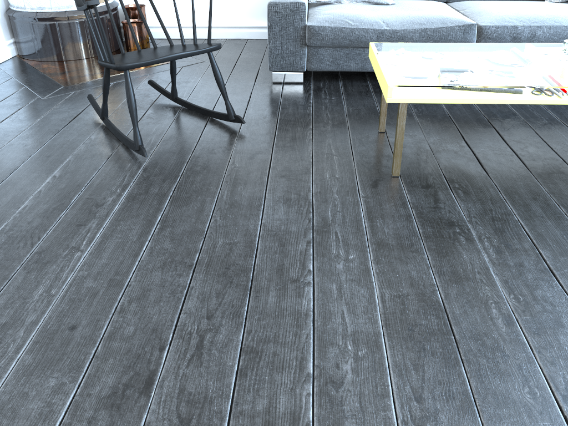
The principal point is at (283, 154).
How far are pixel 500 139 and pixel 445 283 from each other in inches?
42.9

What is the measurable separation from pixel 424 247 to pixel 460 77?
9.03 metres

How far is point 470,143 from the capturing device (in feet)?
7.14

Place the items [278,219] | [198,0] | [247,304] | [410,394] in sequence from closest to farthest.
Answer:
[410,394]
[247,304]
[278,219]
[198,0]

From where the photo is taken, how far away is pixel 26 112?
2.57 meters

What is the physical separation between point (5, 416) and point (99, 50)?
1.53 m

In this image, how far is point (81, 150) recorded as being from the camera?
2157mm

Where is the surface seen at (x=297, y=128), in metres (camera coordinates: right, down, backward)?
(0.06, -0.12, -2.34)

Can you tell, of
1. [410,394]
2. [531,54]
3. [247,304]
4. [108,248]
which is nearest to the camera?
[410,394]

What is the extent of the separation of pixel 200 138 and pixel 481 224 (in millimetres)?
1257

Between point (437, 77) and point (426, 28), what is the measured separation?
302 inches

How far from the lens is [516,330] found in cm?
121

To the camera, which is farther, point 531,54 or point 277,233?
point 531,54

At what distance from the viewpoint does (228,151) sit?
2136 mm

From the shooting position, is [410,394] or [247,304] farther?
[247,304]

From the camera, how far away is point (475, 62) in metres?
9.79

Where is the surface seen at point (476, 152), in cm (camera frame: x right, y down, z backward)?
(83, -1, -210)

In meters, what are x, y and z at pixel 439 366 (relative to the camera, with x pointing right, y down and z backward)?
(0.36, 0.49, -1.12)

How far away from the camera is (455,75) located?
9.86 m

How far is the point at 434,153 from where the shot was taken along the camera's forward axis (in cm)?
209

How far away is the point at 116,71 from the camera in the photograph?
319 centimetres

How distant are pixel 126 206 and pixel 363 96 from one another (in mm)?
1495

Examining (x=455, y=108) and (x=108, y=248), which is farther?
(x=455, y=108)
